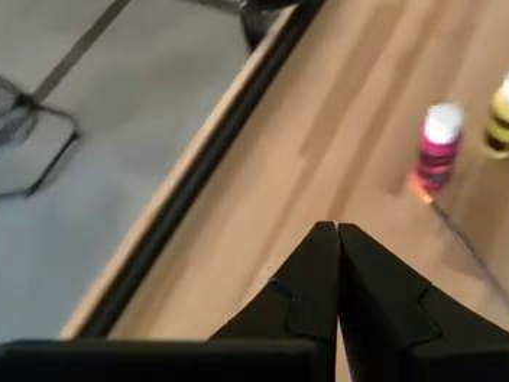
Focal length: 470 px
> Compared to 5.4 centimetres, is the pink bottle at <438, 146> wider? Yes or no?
no
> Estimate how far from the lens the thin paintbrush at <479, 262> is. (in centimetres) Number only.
40.1
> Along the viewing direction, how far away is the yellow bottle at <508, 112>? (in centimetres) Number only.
38.7
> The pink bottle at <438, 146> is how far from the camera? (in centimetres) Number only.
37.9
